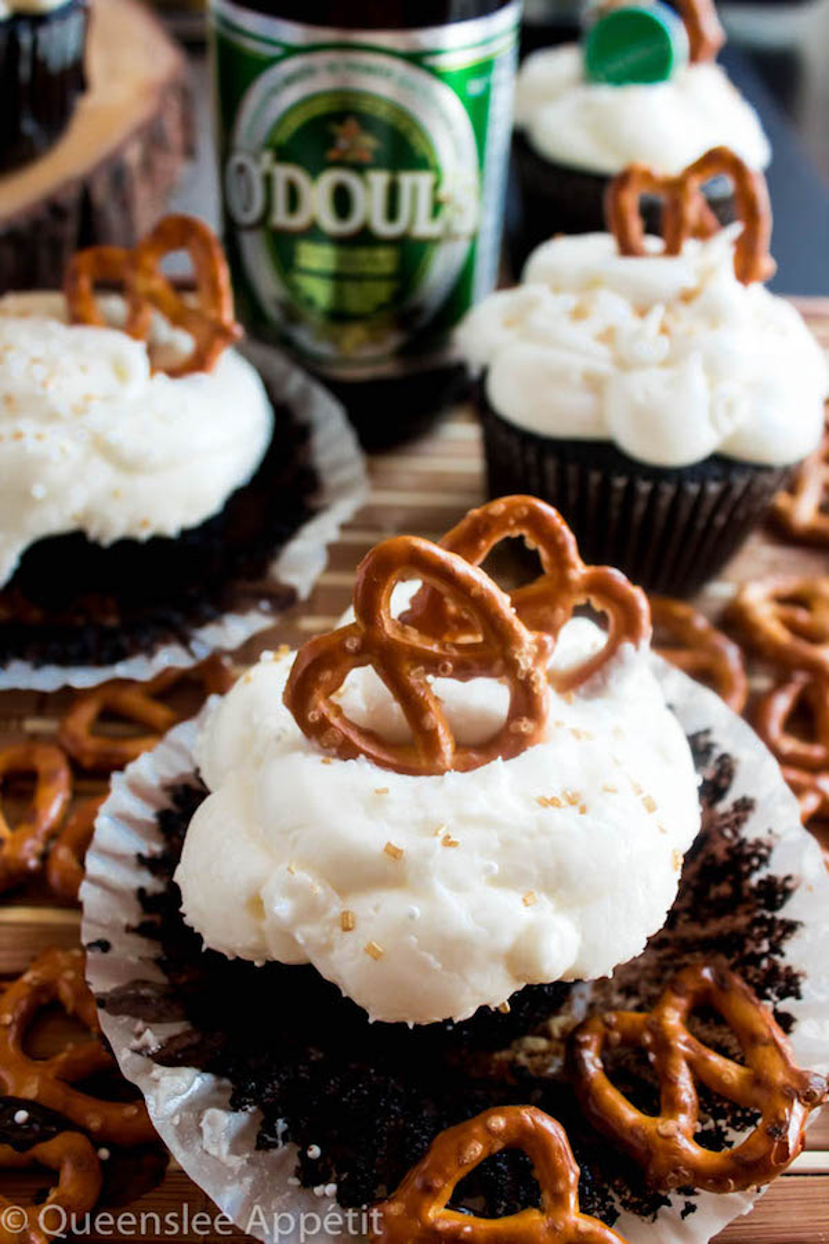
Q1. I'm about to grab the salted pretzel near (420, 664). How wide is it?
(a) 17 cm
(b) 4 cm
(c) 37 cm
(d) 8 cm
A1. (b) 4 cm

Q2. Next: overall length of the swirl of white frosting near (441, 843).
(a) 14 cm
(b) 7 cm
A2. (b) 7 cm

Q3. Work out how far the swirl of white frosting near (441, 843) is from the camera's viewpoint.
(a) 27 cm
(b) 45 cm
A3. (a) 27 cm

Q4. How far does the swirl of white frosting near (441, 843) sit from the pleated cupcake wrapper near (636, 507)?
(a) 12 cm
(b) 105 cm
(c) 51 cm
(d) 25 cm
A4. (a) 12 cm

